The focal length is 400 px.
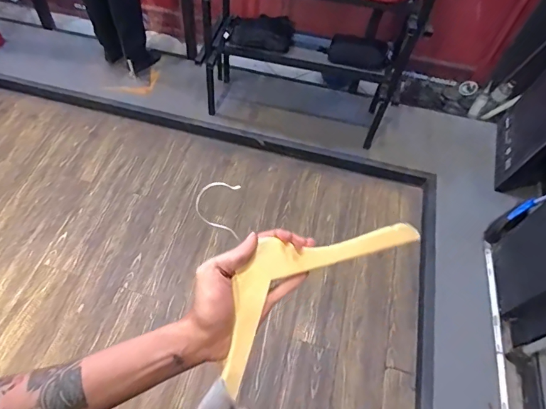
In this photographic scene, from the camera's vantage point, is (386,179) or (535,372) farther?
(386,179)

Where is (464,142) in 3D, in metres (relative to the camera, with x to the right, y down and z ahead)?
(0.989, -0.320, 2.130)

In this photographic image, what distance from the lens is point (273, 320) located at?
1557 millimetres

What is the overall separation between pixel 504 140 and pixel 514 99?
28.4cm

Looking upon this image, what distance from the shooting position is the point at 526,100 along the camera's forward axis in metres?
1.922

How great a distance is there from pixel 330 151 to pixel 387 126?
1.041ft

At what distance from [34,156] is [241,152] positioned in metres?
1.030

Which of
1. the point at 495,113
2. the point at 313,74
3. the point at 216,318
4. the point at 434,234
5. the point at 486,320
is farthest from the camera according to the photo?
the point at 313,74

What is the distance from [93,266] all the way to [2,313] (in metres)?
0.369

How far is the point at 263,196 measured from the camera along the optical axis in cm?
184.1

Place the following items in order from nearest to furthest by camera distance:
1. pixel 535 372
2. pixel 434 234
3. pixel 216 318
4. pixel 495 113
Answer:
pixel 216 318 → pixel 535 372 → pixel 434 234 → pixel 495 113

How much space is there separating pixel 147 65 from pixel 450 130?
1.680m

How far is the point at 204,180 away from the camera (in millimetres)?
1925

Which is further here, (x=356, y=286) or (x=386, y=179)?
(x=386, y=179)

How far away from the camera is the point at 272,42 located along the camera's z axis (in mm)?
1792

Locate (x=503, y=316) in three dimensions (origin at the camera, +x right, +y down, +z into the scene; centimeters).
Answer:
(85.9, 42.1, 154.4)

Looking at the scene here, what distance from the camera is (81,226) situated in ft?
5.647

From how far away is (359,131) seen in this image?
2.078 meters

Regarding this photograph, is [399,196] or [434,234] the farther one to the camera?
[399,196]

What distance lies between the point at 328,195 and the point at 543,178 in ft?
3.096

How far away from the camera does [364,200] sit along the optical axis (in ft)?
6.363

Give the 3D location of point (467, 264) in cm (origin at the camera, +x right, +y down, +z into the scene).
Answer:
(78.4, 24.3, 165.7)

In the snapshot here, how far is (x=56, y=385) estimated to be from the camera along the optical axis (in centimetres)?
36.2
